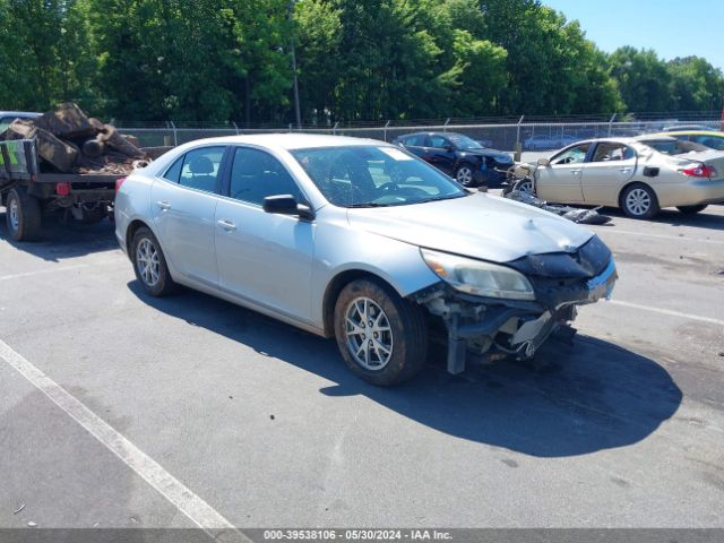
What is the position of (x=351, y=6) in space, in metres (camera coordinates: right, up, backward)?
(-0.68, 16.76, -42.00)

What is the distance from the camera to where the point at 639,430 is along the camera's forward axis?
13.1 ft

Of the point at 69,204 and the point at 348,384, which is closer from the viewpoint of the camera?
the point at 348,384

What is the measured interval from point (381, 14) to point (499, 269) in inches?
1632

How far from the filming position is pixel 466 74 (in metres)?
48.2

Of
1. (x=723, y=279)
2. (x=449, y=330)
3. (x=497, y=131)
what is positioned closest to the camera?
(x=449, y=330)

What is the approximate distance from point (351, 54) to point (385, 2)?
4.67m

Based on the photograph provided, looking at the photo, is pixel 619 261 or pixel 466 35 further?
pixel 466 35

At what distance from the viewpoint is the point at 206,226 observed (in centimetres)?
565

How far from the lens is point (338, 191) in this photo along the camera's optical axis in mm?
5031

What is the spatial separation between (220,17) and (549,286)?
115 feet

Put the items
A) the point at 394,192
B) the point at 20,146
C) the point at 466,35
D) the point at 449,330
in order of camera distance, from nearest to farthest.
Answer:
the point at 449,330 < the point at 394,192 < the point at 20,146 < the point at 466,35

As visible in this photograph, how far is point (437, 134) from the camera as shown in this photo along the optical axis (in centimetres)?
1877

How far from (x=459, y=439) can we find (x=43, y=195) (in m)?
7.52

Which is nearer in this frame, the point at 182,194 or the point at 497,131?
the point at 182,194

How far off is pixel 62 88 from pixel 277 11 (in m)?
12.3

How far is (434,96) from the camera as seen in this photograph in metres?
44.2

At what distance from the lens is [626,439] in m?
3.90

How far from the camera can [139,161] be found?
1007cm

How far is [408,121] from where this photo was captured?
3738 centimetres

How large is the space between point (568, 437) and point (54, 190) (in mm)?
7755

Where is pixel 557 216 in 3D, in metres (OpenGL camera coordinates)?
(1.54, 0.43, -5.23)

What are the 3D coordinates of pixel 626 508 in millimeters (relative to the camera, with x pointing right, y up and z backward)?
(1285, -1153, -3234)
